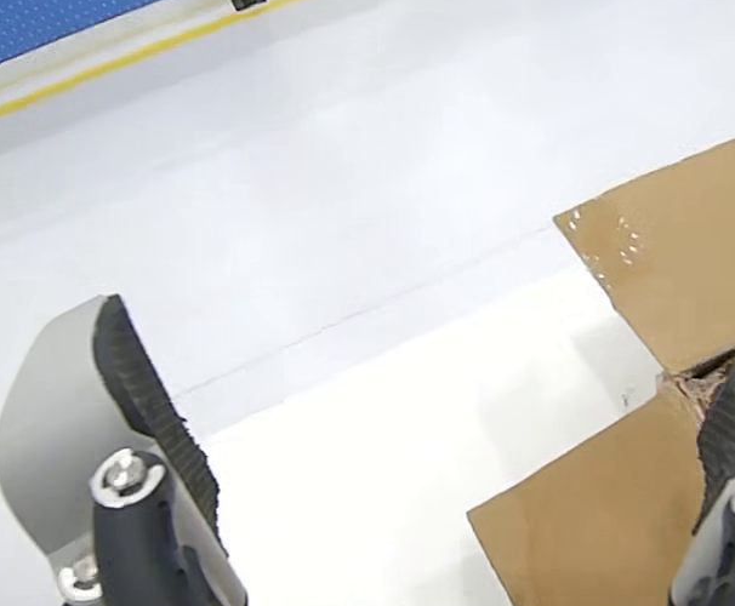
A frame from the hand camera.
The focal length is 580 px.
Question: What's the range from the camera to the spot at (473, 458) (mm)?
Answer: 420

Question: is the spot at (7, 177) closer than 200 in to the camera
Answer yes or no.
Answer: Yes.

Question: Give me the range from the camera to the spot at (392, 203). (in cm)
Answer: 165

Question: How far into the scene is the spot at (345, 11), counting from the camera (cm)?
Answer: 239

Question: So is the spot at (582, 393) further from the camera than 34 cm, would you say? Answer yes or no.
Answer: Yes.

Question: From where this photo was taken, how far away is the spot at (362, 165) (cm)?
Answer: 177

